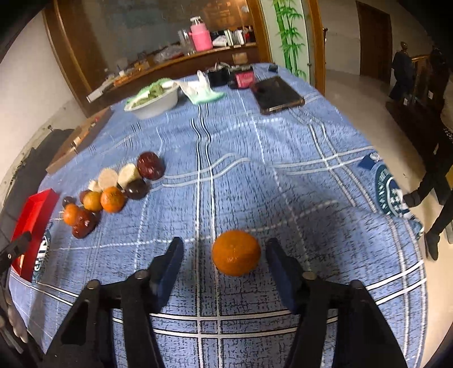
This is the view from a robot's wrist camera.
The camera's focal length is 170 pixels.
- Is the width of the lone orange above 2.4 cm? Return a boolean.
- true
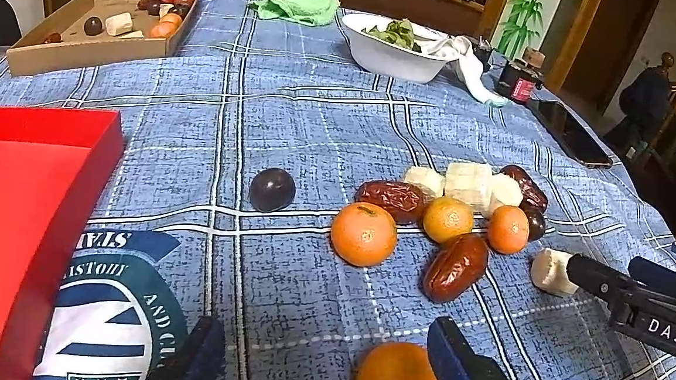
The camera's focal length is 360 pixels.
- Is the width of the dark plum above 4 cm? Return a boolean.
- false
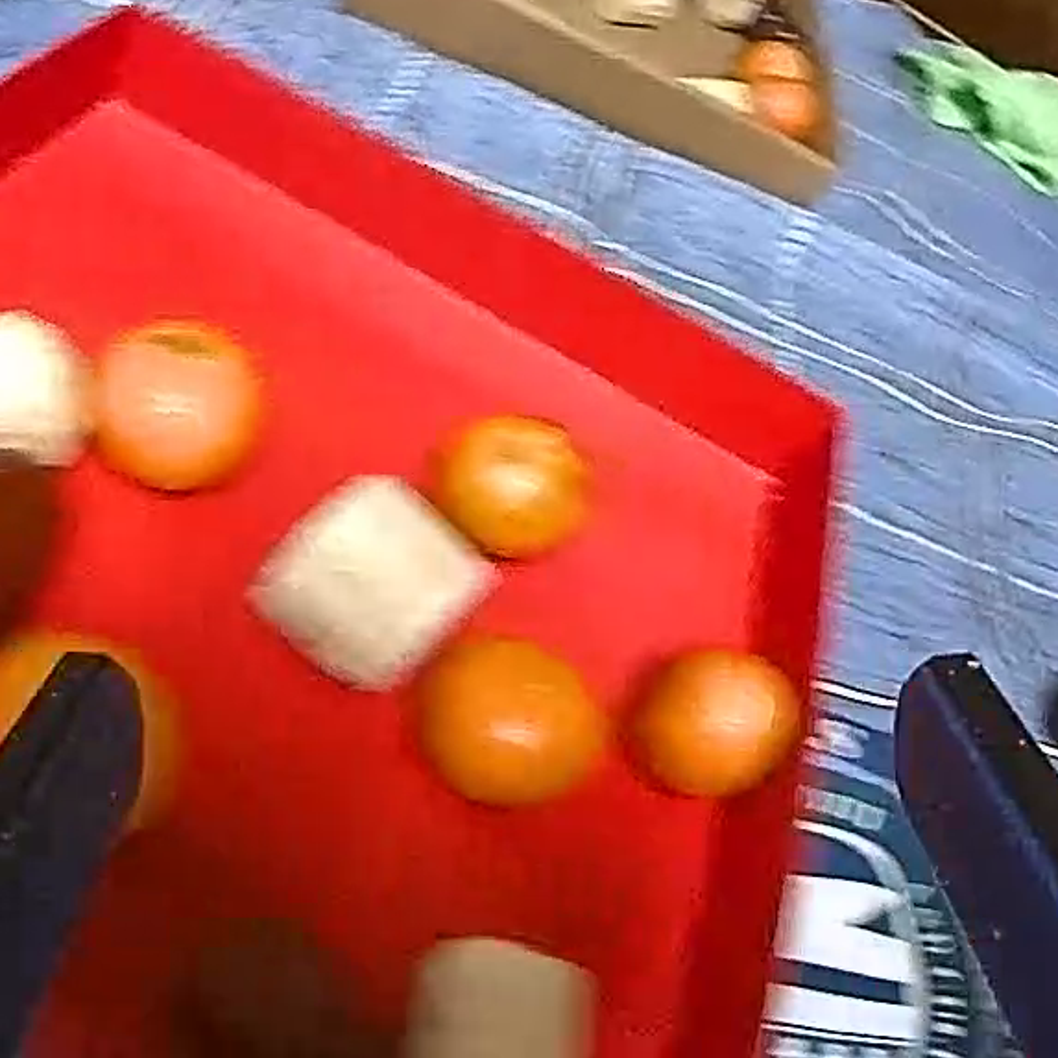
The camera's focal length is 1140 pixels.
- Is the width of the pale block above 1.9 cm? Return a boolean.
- true
